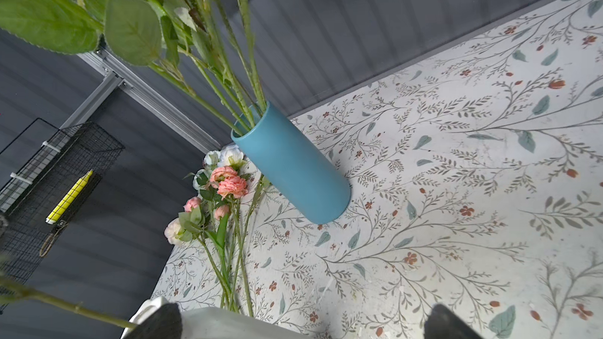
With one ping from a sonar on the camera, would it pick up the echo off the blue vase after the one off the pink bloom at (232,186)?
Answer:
no
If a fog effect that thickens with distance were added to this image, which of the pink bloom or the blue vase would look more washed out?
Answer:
the pink bloom
